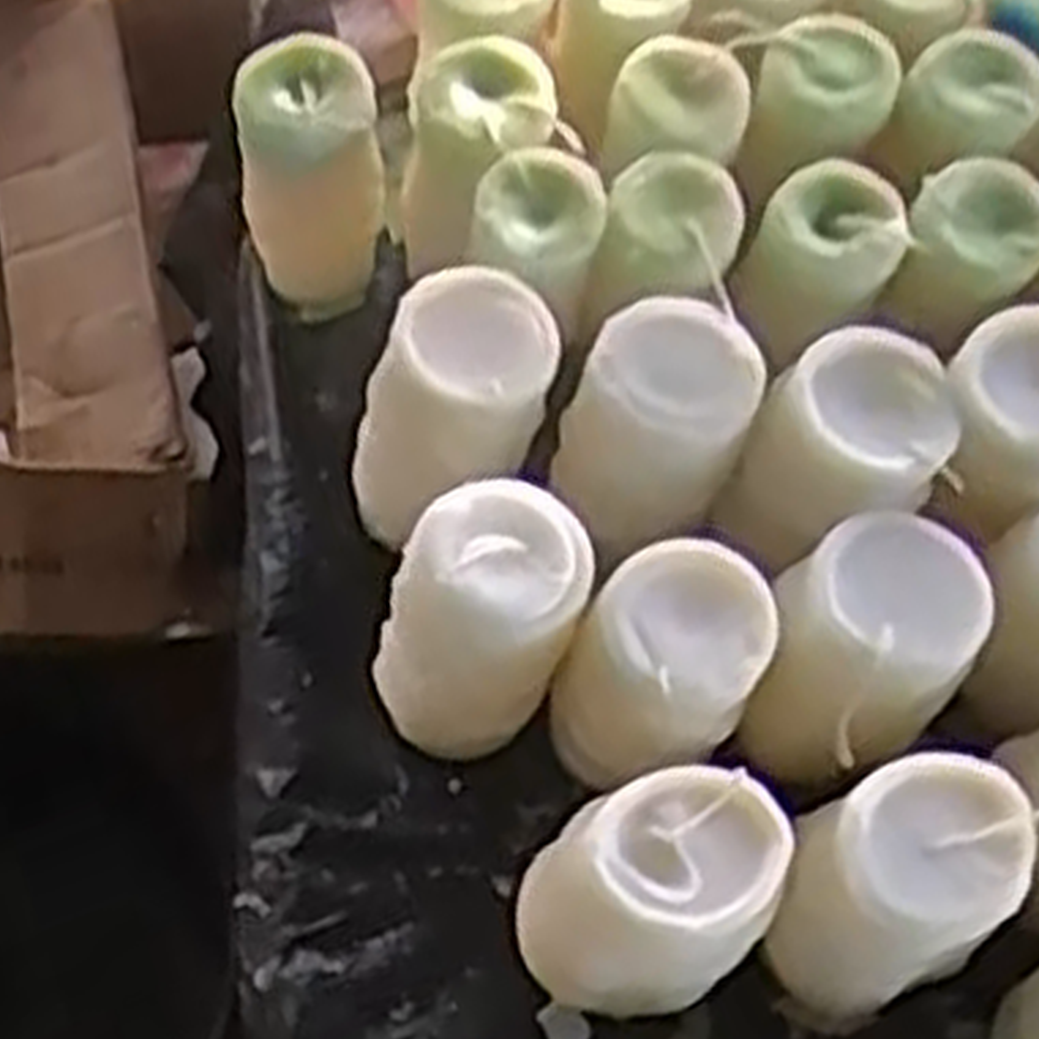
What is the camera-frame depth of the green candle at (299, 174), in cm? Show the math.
Edges: (297, 32), (326, 318)
Physical size across the line of sight ≈ 11.5 cm
Size in pixels = √((326 − 297)² + (318 − 32)²) = 287 px
Focal length ≈ 1830 px
Distance from the camera = focal length × physical size / size in pixels = 1830 × 11.5 / 287 = 73.3 cm
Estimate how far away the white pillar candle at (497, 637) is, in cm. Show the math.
Edges: (538, 487), (423, 754)
Physical size across the line of sight ≈ 10.2 cm
Size in pixels = √((538 − 423)² + (754 − 487)²) = 291 px
Distance from the camera = focal length × physical size / size in pixels = 1830 × 10.2 / 291 = 64.1 cm
